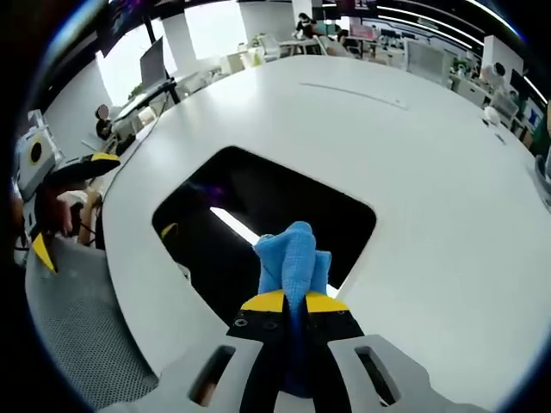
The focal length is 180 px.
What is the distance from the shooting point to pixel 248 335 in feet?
0.207

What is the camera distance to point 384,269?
0.131m

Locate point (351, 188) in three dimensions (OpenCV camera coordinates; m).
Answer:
(0.069, -0.023, 0.181)

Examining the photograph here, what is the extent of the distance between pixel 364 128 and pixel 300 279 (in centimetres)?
24.9

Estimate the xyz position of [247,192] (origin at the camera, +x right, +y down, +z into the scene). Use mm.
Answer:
(-42, -20, 193)

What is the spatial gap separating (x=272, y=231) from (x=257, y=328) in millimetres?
99

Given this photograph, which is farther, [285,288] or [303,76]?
[303,76]

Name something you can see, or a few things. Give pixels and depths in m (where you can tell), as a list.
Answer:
- table (430, 172): 0.180 m
- mirror (258, 206)
- blue cloth (293, 254): 0.110 m

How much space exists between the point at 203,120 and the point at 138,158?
19.5 centimetres

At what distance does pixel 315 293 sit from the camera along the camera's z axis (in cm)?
9.8

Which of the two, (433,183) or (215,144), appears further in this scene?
(215,144)

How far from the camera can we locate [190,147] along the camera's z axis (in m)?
0.285

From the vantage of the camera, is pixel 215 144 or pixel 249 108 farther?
pixel 249 108

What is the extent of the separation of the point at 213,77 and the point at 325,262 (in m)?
5.078

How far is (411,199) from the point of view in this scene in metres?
0.163

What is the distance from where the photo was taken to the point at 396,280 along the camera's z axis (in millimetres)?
123

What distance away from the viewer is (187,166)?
25.1 cm

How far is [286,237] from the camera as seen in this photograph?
0.118 m
